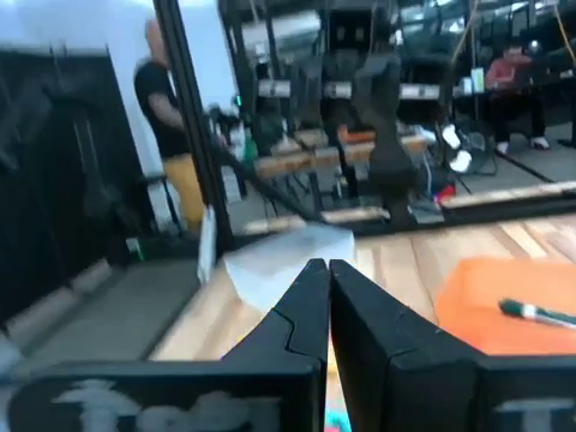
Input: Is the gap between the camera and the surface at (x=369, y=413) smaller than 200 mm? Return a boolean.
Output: True
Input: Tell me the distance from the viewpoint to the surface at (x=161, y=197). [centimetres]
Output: 366.8 cm.
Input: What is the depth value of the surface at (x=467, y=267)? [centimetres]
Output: 47.5 cm.
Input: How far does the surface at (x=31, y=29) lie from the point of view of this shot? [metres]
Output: 2.860 m.
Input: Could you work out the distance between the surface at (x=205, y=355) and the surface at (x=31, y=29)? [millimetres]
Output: 3325 mm.
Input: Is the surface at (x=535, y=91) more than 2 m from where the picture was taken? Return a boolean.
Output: True
